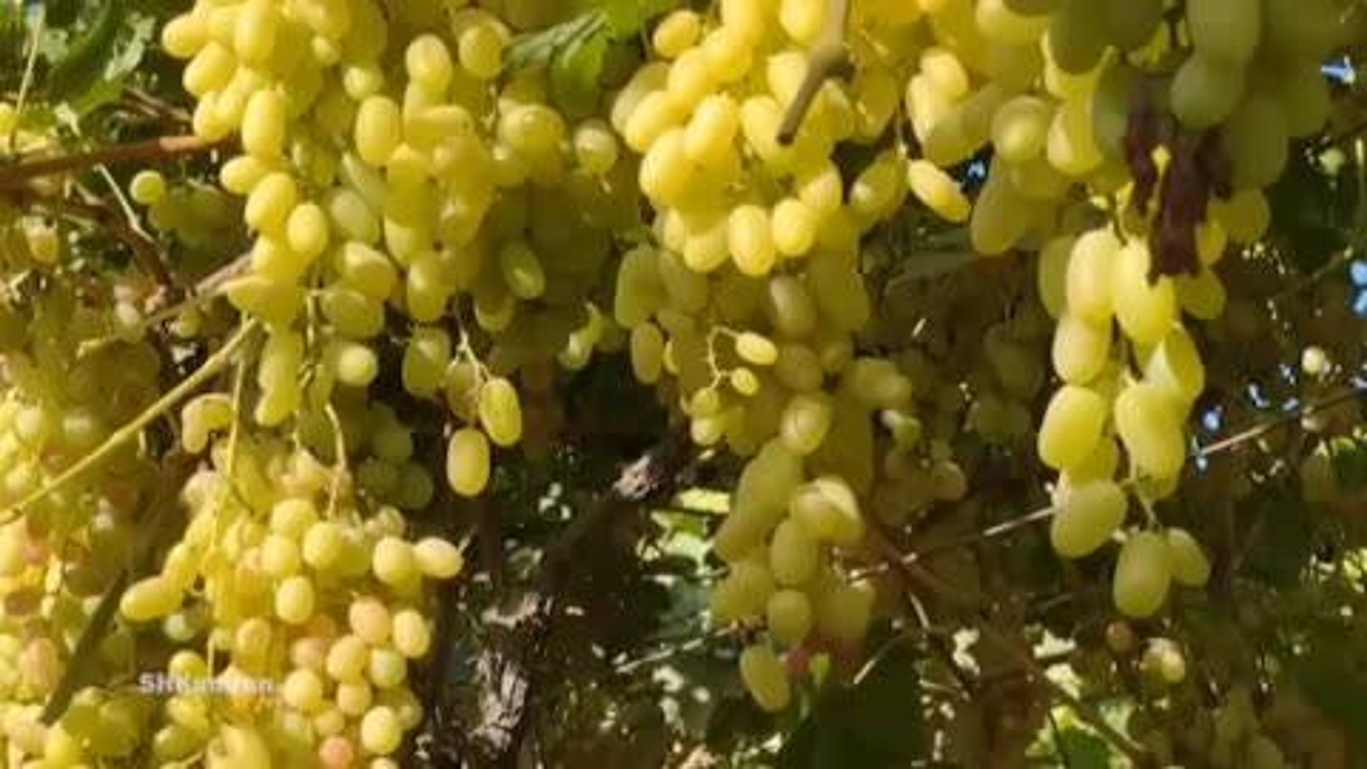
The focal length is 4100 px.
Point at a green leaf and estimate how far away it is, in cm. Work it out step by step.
Location: (579, 75)
Edge pixels: (568, 115), (599, 29)
Size in the image = √((599 - 568)² + (115 - 29)²) = 91 px
Actual size ≈ 3.0 cm
Depth = focal length × actual size / size in the image = 4100 × 3.0 / 91 = 135.2 cm
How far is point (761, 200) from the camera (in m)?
1.25
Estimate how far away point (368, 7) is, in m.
1.37
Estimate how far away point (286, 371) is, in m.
1.39
